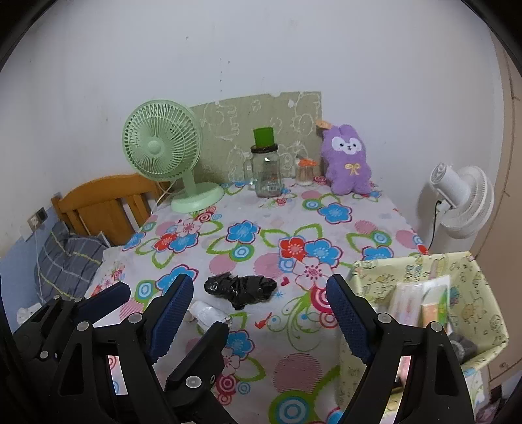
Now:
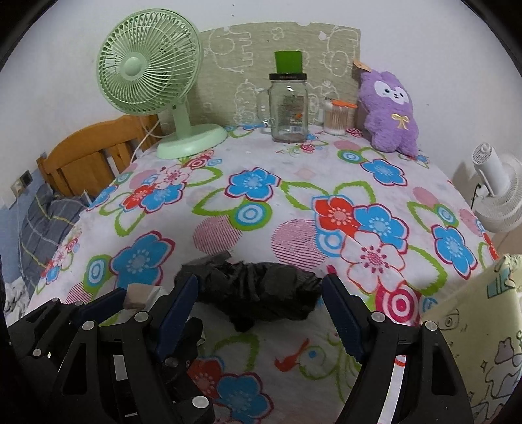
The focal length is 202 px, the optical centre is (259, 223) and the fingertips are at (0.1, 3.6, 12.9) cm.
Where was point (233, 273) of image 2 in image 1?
[232, 280]
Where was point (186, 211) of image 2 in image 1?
[202, 252]
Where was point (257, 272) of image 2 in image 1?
[244, 280]
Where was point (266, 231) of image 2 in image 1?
[250, 261]
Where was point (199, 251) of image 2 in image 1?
[214, 274]
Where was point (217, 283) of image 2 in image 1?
[224, 285]
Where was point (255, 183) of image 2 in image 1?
[244, 232]
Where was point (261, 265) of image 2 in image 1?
[246, 276]
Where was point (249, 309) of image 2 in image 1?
[241, 296]
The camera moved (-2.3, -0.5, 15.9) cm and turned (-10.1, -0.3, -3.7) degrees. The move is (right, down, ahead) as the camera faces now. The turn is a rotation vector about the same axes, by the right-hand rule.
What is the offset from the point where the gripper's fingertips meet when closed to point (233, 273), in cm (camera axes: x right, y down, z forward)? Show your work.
Same point in image 1: (232, 280)
Lens distortion: too large to triangulate
Depth by eye ≈ 13.5 cm
Right of the camera ≈ -1.8 cm
Down from the camera ≈ 3.5 cm
Offset = (right, down, depth) − fingertips = (-1.8, 3.5, 13.5) − (0.1, 3.6, 12.9) = (-1.9, -0.1, 0.6) cm
Would the fingertips close on that exact spot? maybe
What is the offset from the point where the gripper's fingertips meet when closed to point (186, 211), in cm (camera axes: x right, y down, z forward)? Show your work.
Same point in image 1: (202, 252)
Lens distortion: small
With the camera's turn undone = (202, 252) rotated by (10.1, 0.3, 3.7) degrees = (203, 213)
Disparity in x = 203 − 186 = 17 px
Pixels from centre = 203 − 259 = -56 px
Depth = (focal length × move right − pixels from centre × move ahead) / disparity = (202 × (-2.3) − (-56) × 15.9) / 17 = (-464.6 − (-890.4)) / 17 = 425.8 / 17 = 25.0 cm
Right of the camera ≈ -9.5 cm
Down from the camera ≈ -1.5 cm
Offset = (right, down, depth) − fingertips = (-9.5, -1.5, 25.0) − (0.1, 3.6, 12.9) = (-9.6, -5.1, 12.1) cm
Would the fingertips close on that exact spot? no
